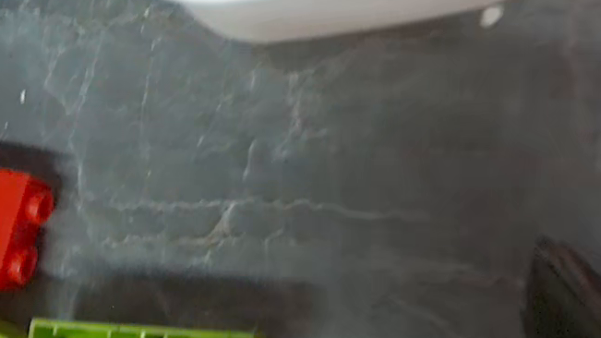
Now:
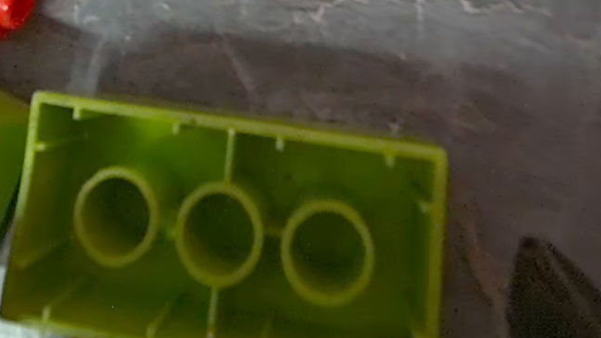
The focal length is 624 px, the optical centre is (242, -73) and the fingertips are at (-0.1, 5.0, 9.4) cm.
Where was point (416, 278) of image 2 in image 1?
out of view
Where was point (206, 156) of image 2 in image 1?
out of view
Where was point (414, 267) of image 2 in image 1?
out of view
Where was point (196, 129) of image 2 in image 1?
[120, 335]
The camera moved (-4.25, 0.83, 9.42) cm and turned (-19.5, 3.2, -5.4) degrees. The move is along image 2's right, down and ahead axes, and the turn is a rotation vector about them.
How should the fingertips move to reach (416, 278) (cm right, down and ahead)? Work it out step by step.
In image 1: out of view, so can't triangulate
Depth by eye ≈ 9.2 cm
Right of the camera ≈ 2.6 cm
Down from the camera ≈ 4.9 cm
Offset = (right, down, depth) - fingertips = (2.6, 4.9, 9.2) - (-0.1, 5.0, 9.4) = (2.7, -0.1, -0.2) cm
Between the fingers? maybe
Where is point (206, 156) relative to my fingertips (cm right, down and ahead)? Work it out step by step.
In image 1: out of view, so can't triangulate
Depth by eye ≈ 10.4 cm
Right of the camera ≈ -0.6 cm
Down from the camera ≈ 3.6 cm
Offset = (right, down, depth) - fingertips = (-0.6, 3.6, 10.4) - (-0.1, 5.0, 9.4) = (-0.5, -1.4, 1.0) cm
Between the fingers? no
